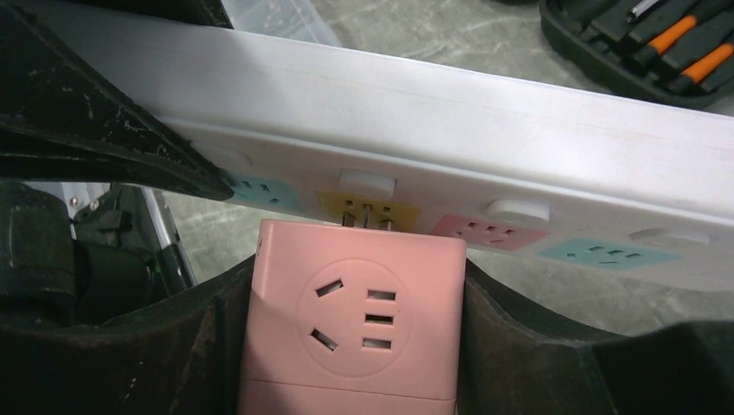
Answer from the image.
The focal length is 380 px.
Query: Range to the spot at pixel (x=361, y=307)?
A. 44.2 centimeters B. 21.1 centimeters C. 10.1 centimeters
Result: C. 10.1 centimeters
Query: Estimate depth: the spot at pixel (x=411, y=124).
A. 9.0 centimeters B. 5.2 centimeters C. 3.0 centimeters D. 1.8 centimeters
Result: A. 9.0 centimeters
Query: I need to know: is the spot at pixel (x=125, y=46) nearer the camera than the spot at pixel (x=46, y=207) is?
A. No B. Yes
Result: B. Yes
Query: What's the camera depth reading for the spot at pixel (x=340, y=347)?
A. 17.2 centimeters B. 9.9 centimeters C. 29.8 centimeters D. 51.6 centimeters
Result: B. 9.9 centimeters
